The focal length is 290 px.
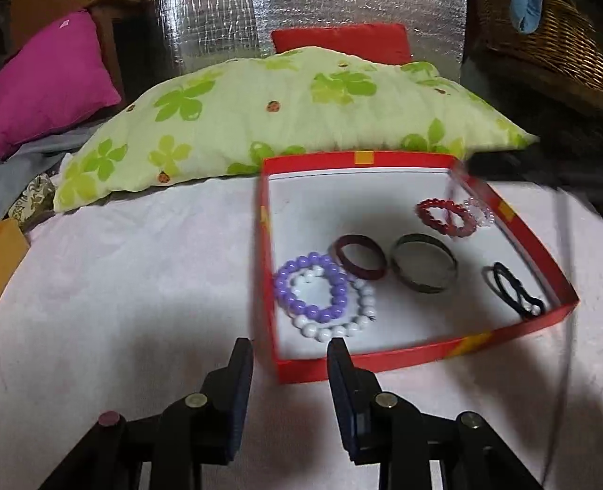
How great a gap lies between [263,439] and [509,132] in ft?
1.793

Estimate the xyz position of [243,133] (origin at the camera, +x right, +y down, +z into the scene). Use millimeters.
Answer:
(-72, -144, 346)

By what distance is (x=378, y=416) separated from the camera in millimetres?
68

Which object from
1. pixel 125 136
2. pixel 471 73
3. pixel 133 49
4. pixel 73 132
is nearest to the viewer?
pixel 125 136

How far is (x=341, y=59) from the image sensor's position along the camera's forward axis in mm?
518

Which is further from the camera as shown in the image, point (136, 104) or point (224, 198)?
point (136, 104)

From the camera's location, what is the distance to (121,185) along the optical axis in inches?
13.60

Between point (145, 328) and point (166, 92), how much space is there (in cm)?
37.9

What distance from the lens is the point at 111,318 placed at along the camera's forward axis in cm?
19.9

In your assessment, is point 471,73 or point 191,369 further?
point 471,73

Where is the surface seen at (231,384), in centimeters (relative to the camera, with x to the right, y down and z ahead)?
(-2.2, 4.3, 8.1)

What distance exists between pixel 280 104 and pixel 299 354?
0.312 m

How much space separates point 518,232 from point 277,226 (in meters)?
0.262

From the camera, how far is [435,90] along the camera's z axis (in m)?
0.369

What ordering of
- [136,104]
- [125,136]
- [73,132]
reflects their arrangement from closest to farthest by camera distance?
[125,136]
[136,104]
[73,132]

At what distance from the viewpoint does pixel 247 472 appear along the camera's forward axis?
0.120 m

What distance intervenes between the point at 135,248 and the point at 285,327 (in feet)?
0.619

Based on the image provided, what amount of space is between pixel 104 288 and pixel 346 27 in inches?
35.91

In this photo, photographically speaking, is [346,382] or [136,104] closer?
[346,382]

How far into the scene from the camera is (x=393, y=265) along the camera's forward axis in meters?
0.228

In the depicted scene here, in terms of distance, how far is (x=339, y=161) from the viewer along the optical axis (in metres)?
0.358

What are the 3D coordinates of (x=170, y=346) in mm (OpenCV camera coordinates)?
(-93, 71, 182)

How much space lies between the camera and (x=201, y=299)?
0.708 ft
